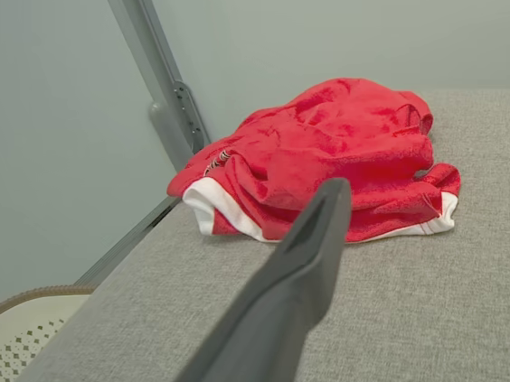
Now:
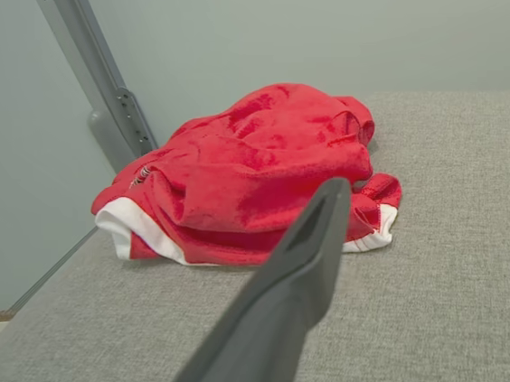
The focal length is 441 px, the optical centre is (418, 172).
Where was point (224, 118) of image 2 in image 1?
[290, 109]
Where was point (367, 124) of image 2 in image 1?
[427, 117]
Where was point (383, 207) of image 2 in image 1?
[445, 194]
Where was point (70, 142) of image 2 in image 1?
[131, 130]
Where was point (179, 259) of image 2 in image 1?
[256, 236]
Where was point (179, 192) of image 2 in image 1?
[259, 174]
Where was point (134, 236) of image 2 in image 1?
[217, 213]
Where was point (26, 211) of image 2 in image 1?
[91, 194]
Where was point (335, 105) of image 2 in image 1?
[396, 98]
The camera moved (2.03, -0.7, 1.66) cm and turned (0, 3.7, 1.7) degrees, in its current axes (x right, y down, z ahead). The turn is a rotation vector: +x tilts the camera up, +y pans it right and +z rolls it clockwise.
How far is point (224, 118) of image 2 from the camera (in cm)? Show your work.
Same point in image 1: (290, 109)
Lens distortion: small
Without the rotation = (290, 109) rotated by (0, -3.7, -1.7) degrees = (257, 112)
Disparity in x = 257 - 224 = 33 px
Pixels from centre = 257 - 418 = -161 px
Depth = (focal length × move right - pixels from centre × move ahead) / disparity = (441 × 2.03 - (-161) × 1.66) / 33 = (895.23 - (-267.26)) / 33 = 1162.49 / 33 = 35.2 cm
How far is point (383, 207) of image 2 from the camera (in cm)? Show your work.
Same point in image 1: (445, 194)
Lens distortion: small
Without the rotation = (445, 194) rotated by (0, -3.7, -1.7) degrees = (417, 194)
Disparity in x = 417 - 383 = 34 px
Pixels from centre = 417 - 418 = -1 px
Depth = (focal length × move right - pixels from centre × move ahead) / disparity = (441 × 2.03 - (-1) × 1.66) / 34 = (895.23 - (-1.66)) / 34 = 896.89 / 34 = 26.4 cm
